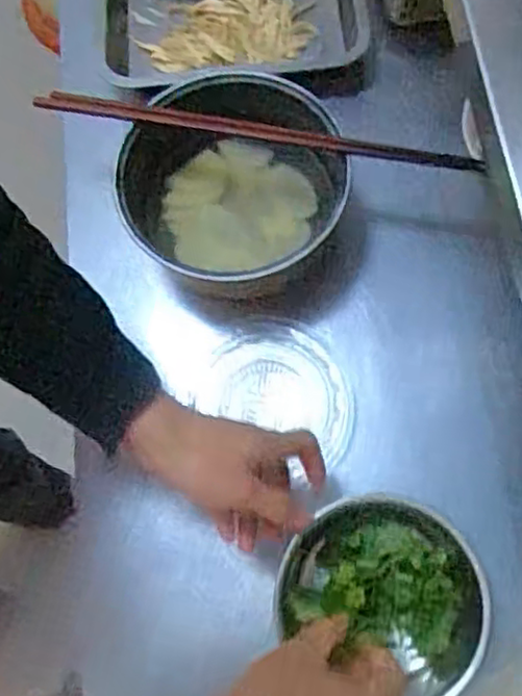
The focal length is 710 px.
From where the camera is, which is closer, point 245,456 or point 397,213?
point 245,456

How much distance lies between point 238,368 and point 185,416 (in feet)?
0.635

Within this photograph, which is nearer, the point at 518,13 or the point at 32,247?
the point at 518,13

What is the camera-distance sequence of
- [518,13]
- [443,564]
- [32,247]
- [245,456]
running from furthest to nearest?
[443,564], [245,456], [32,247], [518,13]

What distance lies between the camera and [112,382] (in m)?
0.490

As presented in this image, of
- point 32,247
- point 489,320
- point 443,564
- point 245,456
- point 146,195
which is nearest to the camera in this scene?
point 32,247

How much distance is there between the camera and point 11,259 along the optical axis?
45.9 cm

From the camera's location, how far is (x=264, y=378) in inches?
27.01

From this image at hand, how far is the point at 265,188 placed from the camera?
0.707 metres

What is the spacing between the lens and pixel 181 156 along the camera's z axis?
0.695 meters

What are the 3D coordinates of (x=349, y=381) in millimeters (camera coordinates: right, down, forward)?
(85, 30, 677)

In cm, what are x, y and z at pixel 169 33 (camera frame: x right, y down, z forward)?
(-10.1, -35.1, 77.9)

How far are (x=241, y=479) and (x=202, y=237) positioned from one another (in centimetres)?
30.3

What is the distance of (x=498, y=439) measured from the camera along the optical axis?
0.640m

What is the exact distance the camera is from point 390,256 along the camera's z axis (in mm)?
676

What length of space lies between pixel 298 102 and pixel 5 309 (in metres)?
0.344

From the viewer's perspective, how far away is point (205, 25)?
0.776 metres

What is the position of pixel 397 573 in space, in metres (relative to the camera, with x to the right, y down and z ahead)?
(0.111, 0.181, 0.584)

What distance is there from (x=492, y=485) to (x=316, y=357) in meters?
0.196

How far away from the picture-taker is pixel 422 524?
1.922 ft

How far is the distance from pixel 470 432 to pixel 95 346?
0.355 m

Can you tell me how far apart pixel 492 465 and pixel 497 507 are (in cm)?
3.6

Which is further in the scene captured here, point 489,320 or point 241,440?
point 489,320
